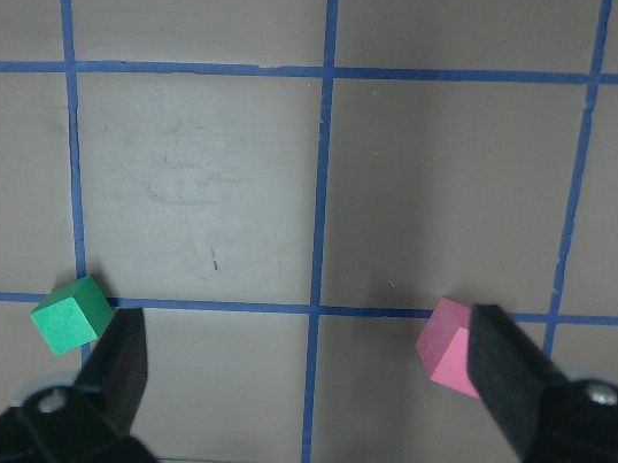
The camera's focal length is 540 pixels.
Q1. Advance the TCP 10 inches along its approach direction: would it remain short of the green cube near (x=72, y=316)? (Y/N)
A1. Y

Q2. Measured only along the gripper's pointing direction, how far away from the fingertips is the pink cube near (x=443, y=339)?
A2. Around 12.3 inches

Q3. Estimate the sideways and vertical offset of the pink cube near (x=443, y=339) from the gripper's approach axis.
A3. Right: 5.7 inches / down: 6.7 inches

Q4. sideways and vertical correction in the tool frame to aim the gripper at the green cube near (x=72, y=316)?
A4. Left: 8.0 inches / down: 6.1 inches

